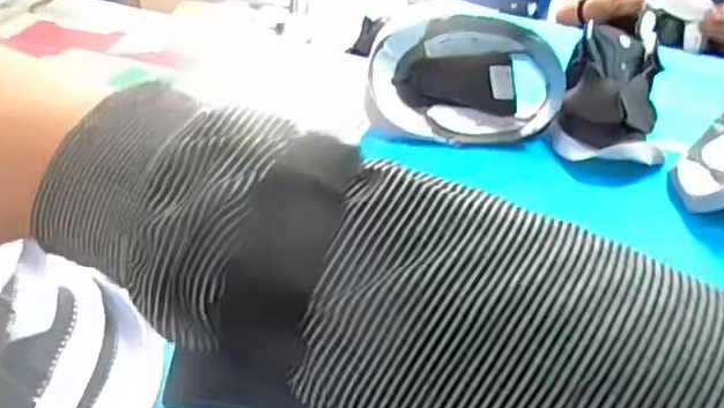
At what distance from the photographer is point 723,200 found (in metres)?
0.76

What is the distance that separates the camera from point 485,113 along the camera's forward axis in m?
0.91

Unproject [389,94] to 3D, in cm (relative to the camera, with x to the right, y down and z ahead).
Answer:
(3.6, -14.5, 85.5)

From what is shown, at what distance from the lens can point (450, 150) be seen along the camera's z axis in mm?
851

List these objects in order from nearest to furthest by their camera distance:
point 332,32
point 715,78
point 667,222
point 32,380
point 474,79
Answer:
point 32,380
point 667,222
point 474,79
point 715,78
point 332,32

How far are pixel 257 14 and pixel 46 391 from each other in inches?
101.04

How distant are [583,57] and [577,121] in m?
0.10

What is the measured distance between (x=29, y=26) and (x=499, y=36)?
2.496ft

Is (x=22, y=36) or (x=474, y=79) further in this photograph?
(x=22, y=36)

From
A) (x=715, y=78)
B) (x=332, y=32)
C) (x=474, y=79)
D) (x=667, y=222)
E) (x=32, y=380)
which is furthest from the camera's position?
(x=332, y=32)

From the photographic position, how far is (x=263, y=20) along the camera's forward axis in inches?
108.81

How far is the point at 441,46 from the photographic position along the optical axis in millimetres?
870

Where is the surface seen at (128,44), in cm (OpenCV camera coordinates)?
(-40.2, -27.6, 112.7)

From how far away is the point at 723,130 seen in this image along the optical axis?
91.4cm

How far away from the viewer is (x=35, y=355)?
1.384 feet

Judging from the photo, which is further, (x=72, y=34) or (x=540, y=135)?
(x=72, y=34)

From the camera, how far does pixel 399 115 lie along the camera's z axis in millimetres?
842

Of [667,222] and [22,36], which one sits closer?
[667,222]

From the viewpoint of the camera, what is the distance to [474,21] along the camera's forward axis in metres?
0.87

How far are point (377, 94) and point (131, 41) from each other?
0.53 m

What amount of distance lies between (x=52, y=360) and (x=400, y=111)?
53.4cm

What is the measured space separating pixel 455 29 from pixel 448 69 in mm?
54

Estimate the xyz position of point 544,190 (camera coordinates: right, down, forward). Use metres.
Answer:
(0.238, -0.018, 0.840)
